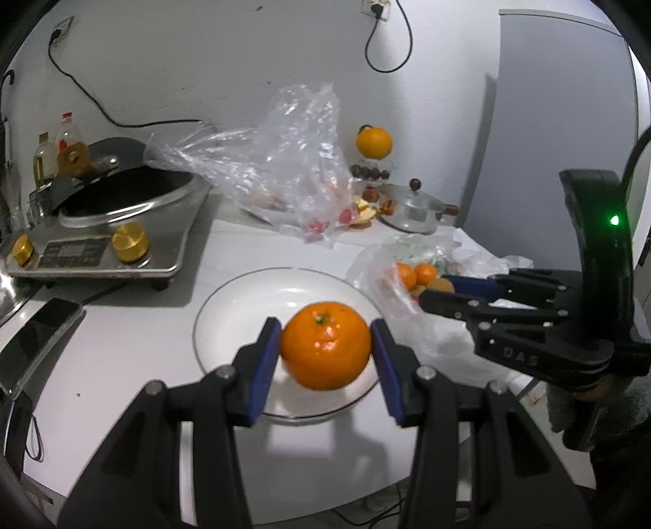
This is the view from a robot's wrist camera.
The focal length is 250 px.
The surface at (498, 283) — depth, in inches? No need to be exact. 6 in
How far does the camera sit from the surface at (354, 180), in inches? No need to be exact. 23 in
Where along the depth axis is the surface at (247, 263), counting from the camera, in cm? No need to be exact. 34 cm
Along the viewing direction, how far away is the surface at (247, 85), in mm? 496 mm
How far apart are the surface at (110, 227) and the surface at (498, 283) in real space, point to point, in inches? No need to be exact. 16 in
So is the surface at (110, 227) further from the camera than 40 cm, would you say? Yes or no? No
